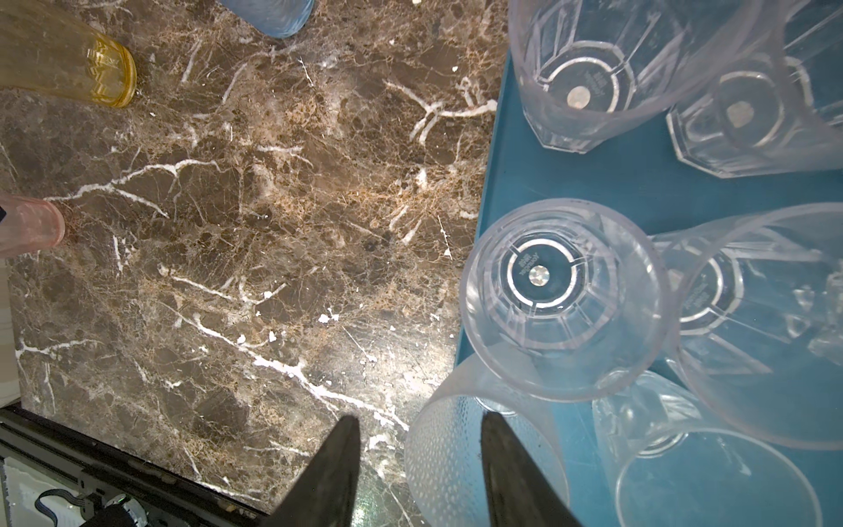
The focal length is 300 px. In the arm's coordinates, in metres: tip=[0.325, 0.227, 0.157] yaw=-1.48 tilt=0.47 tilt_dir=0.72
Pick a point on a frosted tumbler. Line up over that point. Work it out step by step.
Frosted tumbler: pixel (443, 465)
Going straight down, the gripper lands at: (473, 313)
Offset right in the picture: about -0.002 m
Offset up in the picture: about -0.049 m
Picture right, in the arm's axes = (cos(yaw), sin(yaw)) = (cos(-1.48), sin(-1.48)) = (0.091, -0.996)
Picture up, in the arm's axes = (-sin(yaw), cos(yaw)) = (0.996, 0.091)
Move = offset right * picture right + offset up * picture up = -0.002 * (0.091, -0.996) + (-0.049) * (0.996, 0.091) = (-0.049, -0.002) m
Goal = tip + move = (0.325, 0.227) + (-0.049, -0.002) = (0.276, 0.225) m
Length of the move = sqrt((-0.049)^2 + (-0.002)^2) = 0.049 m
Lined up to begin with (within 0.02 m)? 0.049 >= 0.02, so no
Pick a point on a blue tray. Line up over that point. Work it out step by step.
Blue tray: pixel (630, 174)
Going straight down, the gripper lands at: (473, 313)
Offset right in the picture: about 0.099 m
Offset up in the picture: about 0.096 m
Picture right, in the arm's axes = (cos(yaw), sin(yaw)) = (cos(-1.48), sin(-1.48)) = (0.091, -0.996)
Picture up, in the arm's axes = (-sin(yaw), cos(yaw)) = (0.996, 0.091)
Move = offset right * picture right + offset up * picture up = 0.099 * (0.091, -0.996) + 0.096 * (0.996, 0.091) = (0.105, -0.090) m
Goal = tip + move = (0.325, 0.227) + (0.105, -0.090) = (0.430, 0.137) m
Length of the move = sqrt(0.105^2 + (-0.090)^2) = 0.138 m
Lined up to begin with (within 0.02 m)? 0.138 >= 0.02, so no
